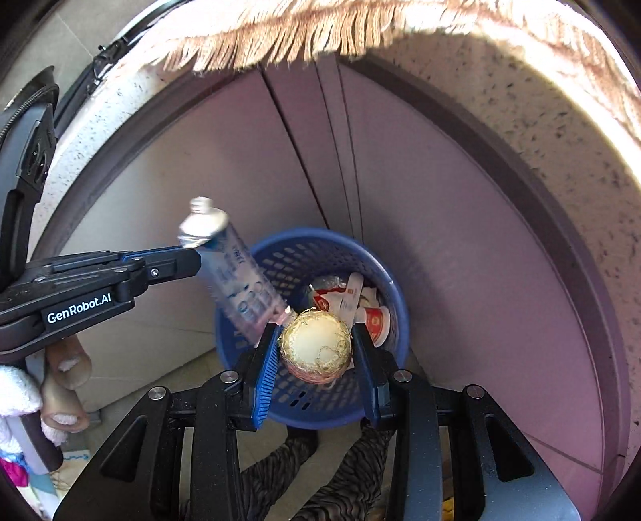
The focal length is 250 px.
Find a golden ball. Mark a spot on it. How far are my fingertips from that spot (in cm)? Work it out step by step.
Where the fingertips would meet: pixel (318, 334), depth ≈ 12.9 cm
Golden ball: pixel (317, 346), depth ≈ 10.5 cm
Forward = object depth - fingertip depth = 10.5 - 12.9 = -2.4 cm
Right of the fingertips ≈ -0.1 cm
Down from the fingertips ≈ -0.1 cm
Straight-line distance = √(forward² + right² + down²) = √((-2.4)² + (-0.1)² + (-0.1)²) = 2.4 cm
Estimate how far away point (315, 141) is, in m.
0.27
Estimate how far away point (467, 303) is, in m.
0.20
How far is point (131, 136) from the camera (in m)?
0.14
